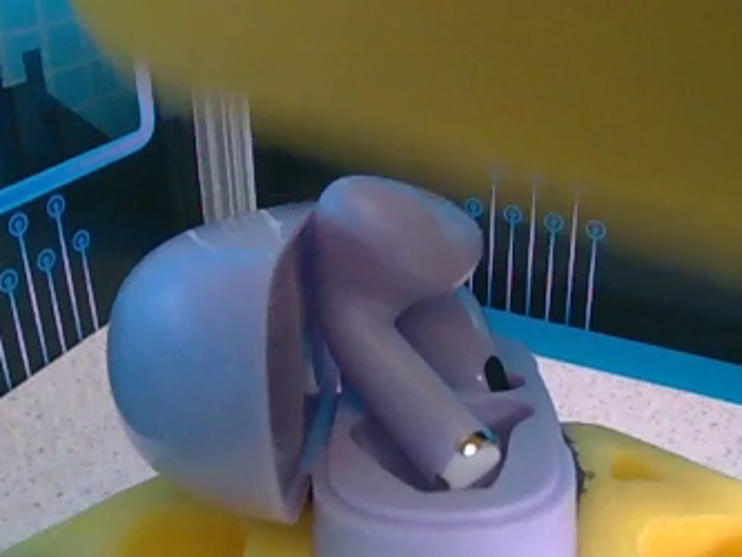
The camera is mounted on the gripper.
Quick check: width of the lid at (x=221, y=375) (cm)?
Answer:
Just about 1.7 centimeters.
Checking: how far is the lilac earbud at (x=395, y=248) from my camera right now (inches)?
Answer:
The depth is 2.9 inches.
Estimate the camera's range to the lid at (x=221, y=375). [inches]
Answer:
Close to 2.3 inches.
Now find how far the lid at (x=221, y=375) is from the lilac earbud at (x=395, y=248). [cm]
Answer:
Around 2.0 centimeters, point to point.
